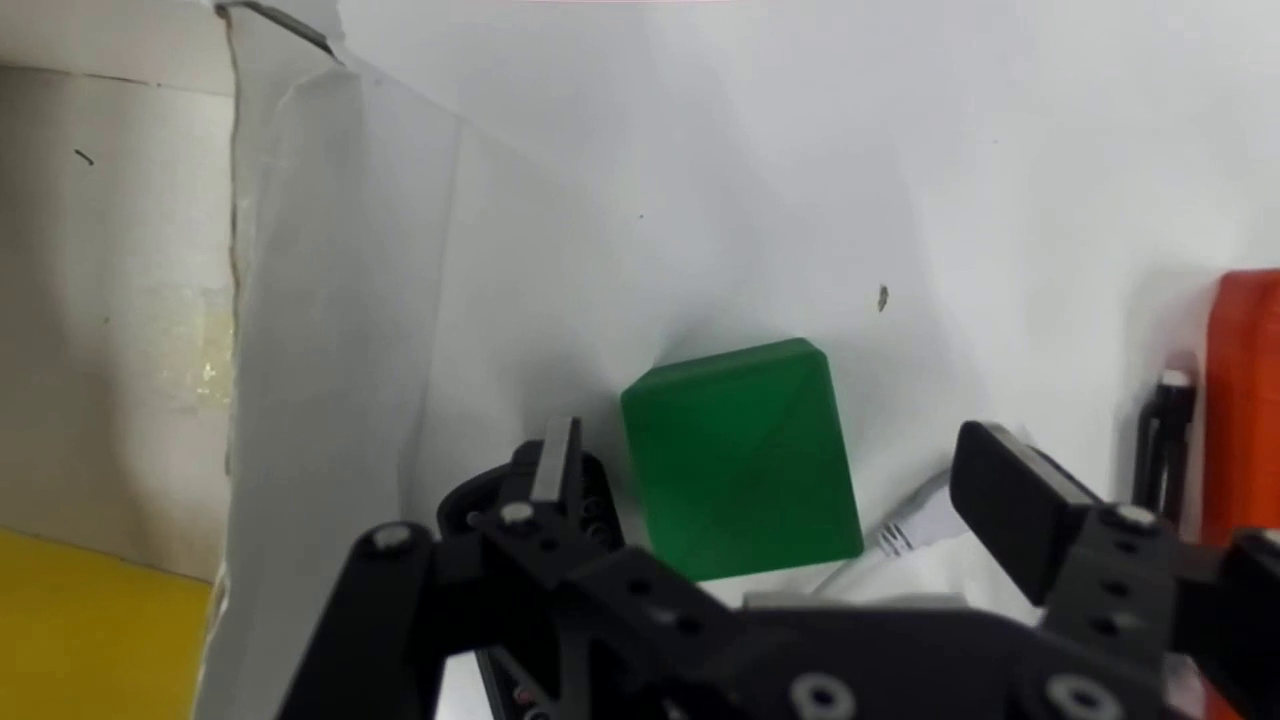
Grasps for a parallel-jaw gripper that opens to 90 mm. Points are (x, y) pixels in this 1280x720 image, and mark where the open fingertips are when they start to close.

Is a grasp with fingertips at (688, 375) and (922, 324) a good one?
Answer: No

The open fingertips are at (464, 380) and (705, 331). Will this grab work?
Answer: No

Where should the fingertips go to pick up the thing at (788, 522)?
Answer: [[614, 471], [871, 427]]

